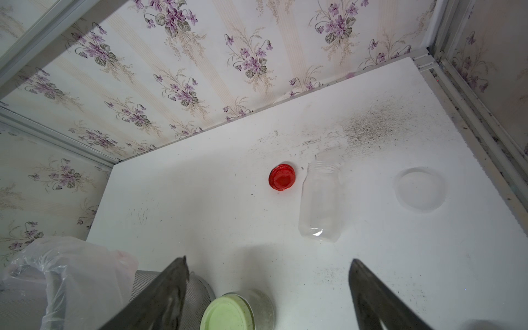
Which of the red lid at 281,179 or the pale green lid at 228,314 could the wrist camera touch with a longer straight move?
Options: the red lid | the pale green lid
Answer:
the red lid
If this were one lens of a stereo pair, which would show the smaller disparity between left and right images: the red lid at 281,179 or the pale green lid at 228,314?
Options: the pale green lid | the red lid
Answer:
the red lid
